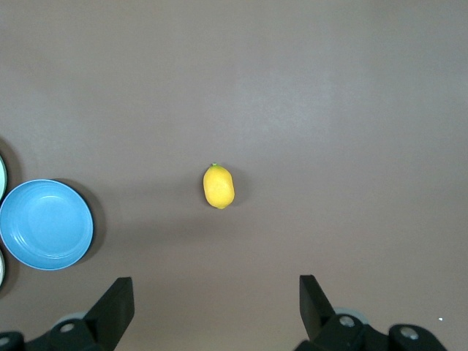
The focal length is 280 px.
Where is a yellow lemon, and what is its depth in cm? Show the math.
Position in the image: (219, 187)
Endpoints: (213, 163), (222, 208)
Size in pixels = sqrt((222 - 213)**2 + (208 - 163)**2) = 46 px
Physical size ~ 9.3 cm
Depth = focal length * physical size / size in pixels = 280 * 9.3 / 46 = 56.6 cm
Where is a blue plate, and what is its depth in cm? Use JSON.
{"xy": [44, 223], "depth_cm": 61.0}
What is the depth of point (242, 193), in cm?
60.8
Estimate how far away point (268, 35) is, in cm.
56.7
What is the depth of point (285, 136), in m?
0.592
